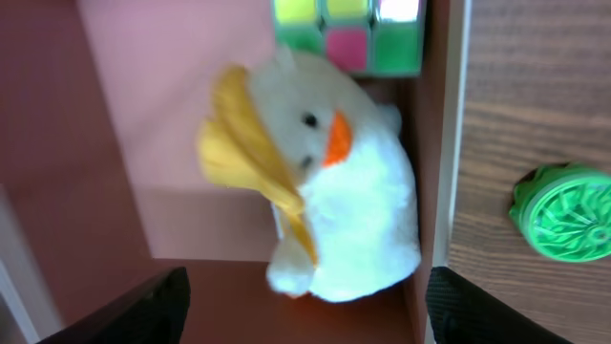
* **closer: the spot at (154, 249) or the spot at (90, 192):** the spot at (90, 192)
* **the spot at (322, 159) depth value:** 4.1 in
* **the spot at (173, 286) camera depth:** 3.4 in
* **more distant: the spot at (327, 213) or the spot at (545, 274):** the spot at (545, 274)
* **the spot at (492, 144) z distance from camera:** 6.9 in
